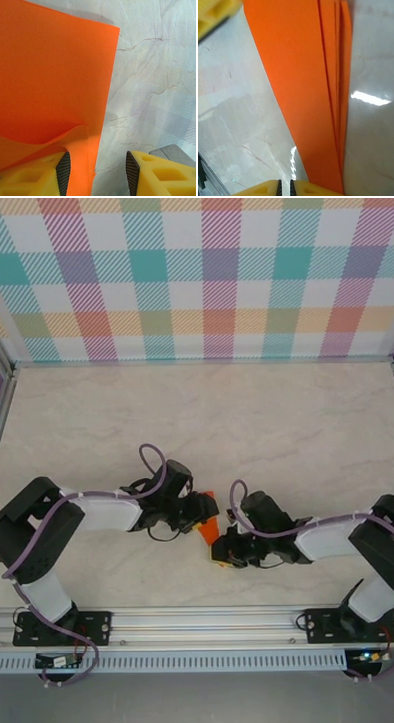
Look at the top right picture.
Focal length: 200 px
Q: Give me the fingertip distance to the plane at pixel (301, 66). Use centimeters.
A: My estimate: 5.7 centimeters.
